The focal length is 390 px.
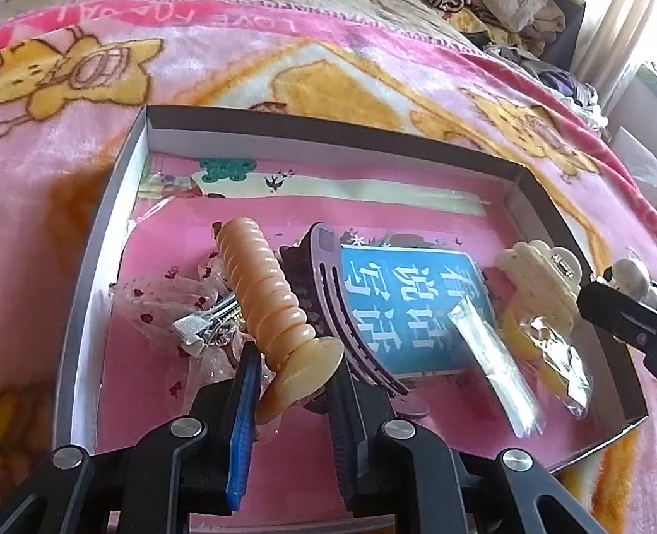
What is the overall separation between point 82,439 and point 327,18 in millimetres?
639

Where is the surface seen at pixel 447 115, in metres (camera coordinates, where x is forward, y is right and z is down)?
(0.404, 0.137, -0.169)

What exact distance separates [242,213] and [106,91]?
0.190 m

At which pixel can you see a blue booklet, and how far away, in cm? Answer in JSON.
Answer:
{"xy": [411, 315], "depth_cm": 20.9}

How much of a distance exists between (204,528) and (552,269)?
23.3cm

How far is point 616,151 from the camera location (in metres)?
1.253

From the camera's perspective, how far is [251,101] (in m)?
0.310

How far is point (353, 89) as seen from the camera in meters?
0.376

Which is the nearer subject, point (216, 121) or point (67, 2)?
point (216, 121)

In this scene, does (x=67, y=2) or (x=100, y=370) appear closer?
(x=100, y=370)

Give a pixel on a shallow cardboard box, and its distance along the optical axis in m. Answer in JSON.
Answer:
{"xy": [89, 264], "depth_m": 0.139}

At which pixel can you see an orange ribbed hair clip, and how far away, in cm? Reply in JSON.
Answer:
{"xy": [269, 296], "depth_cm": 11.4}

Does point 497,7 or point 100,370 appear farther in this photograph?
point 497,7

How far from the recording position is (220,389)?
0.309 ft

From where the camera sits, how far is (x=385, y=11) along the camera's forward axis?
764 mm

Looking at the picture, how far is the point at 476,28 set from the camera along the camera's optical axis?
1.295m

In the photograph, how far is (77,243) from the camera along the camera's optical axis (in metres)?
0.181

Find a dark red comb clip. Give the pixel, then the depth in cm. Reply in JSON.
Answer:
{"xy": [336, 296], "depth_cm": 18.3}

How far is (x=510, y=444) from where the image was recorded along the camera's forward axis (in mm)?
179

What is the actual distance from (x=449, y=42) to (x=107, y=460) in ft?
2.626

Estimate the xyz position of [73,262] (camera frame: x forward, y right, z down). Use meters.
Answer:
(0.174, -0.134, -0.002)
